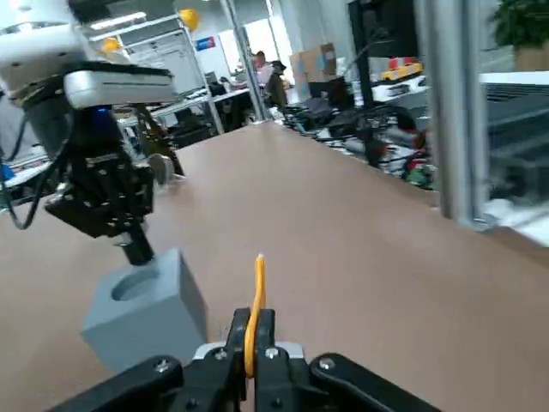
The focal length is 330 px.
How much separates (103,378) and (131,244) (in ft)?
0.46

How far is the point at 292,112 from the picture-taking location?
117.2 centimetres

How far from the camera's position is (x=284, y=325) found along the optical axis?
335 millimetres

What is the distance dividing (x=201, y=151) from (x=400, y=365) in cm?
110.8

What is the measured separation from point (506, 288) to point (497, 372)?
0.305 ft

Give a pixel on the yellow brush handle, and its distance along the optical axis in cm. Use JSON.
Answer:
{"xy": [256, 305], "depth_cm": 15.0}

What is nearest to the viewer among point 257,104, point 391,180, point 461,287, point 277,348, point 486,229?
point 277,348

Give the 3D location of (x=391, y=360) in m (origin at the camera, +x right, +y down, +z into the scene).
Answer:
(0.094, 0.124, 0.268)

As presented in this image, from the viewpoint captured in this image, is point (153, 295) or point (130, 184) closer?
point (153, 295)

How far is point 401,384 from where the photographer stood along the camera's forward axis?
0.813ft

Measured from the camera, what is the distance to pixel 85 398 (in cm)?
8.8

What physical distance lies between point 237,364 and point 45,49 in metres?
0.28

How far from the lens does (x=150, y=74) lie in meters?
0.31

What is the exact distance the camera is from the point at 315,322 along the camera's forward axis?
32.8cm

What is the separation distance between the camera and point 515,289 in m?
0.30

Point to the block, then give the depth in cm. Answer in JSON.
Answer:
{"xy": [145, 307], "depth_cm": 28.8}

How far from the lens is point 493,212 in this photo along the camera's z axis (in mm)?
404

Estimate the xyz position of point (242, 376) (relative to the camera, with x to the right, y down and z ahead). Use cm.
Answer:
(-1.2, 5.8, 11.4)

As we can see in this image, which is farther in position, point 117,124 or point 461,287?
point 117,124
